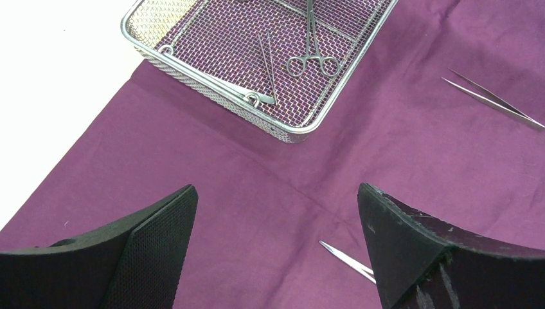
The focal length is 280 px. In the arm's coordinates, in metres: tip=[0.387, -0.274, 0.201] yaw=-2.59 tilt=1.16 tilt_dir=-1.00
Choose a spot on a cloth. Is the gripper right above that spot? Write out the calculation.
Cloth: at (407, 138)
Going straight down, the gripper lands at: (284, 216)
Error right in the picture ≈ 0.152 m
Error up in the picture ≈ 0.092 m
Picture right, in the arm's axes = (cos(yaw), sin(yaw)) = (cos(-2.59), sin(-2.59)) = (-0.852, -0.524)
Picture up, in the arm's axes = (-sin(yaw), cos(yaw)) = (0.524, -0.852)
Move = error right · picture right + error up · picture up = 0.152 · (-0.852, -0.524) + 0.092 · (0.524, -0.852) = (-0.081, -0.158) m
Goal = tip + move = (0.387, -0.274) + (-0.081, -0.158) = (0.306, -0.432) m
Distance to move = √((-0.081)² + (-0.158)²) = 0.178 m
Lined up (within 0.02 m)? 0.178 ≥ 0.02, so no
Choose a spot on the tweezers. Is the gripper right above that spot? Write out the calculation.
Tweezers: at (489, 98)
Going straight down, the gripper lands at: (284, 216)
Error right in the picture ≈ 0.264 m
Error up in the picture ≈ 0.145 m
Picture right, in the arm's axes = (cos(yaw), sin(yaw)) = (cos(-2.59), sin(-2.59)) = (-0.852, -0.524)
Picture up, in the arm's axes = (-sin(yaw), cos(yaw)) = (0.524, -0.852)
Move = error right · picture right + error up · picture up = 0.264 · (-0.852, -0.524) + 0.145 · (0.524, -0.852) = (-0.149, -0.262) m
Goal = tip + move = (0.387, -0.274) + (-0.149, -0.262) = (0.238, -0.536) m
Distance to move = √((-0.149)² + (-0.262)²) = 0.301 m
Lined up (within 0.02 m)? 0.301 ≥ 0.02, so no
